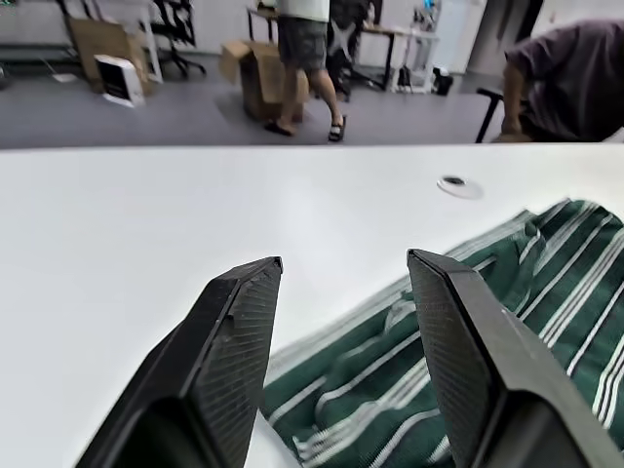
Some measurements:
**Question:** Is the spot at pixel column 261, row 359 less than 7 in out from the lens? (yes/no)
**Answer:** yes

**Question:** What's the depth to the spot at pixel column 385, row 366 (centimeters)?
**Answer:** 20.2 cm

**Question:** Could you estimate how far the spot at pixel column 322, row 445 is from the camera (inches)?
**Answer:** 6.3 in

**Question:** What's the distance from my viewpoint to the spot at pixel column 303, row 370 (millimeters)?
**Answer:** 193 mm

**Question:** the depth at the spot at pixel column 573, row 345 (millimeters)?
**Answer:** 234 mm

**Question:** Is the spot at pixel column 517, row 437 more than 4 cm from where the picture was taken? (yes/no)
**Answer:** yes

